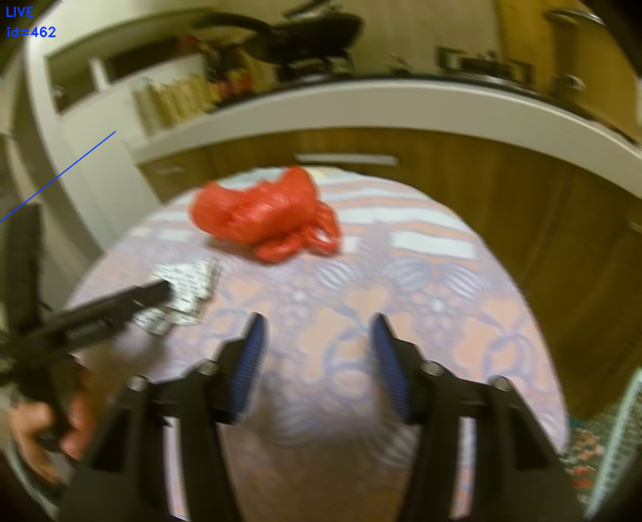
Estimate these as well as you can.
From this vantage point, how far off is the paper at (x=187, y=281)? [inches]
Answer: 8 inches
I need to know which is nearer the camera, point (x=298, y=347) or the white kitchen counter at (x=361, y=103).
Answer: point (x=298, y=347)
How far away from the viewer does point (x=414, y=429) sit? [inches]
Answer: 4 inches
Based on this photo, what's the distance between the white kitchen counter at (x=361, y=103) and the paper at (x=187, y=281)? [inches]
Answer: 10 inches
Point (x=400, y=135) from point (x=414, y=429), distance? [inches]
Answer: 11 inches
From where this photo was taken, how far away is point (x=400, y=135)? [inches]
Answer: 10 inches
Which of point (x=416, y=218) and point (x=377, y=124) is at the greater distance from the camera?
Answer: point (x=377, y=124)
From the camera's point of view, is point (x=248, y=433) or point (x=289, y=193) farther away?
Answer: point (x=289, y=193)
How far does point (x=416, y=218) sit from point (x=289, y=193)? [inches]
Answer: 4 inches
